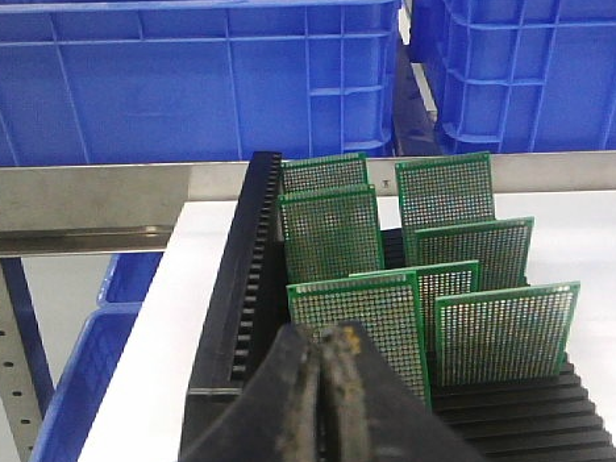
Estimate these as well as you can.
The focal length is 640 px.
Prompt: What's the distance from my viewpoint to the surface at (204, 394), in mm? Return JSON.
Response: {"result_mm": 236}

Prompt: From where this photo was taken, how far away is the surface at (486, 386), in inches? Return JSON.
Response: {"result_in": 12.8}

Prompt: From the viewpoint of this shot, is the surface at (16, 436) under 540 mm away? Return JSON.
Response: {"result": false}

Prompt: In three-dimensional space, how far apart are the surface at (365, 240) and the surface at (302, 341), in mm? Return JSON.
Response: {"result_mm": 280}

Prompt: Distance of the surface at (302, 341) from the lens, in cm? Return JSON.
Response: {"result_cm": 11.5}

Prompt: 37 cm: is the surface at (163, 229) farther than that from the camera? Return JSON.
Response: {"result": true}

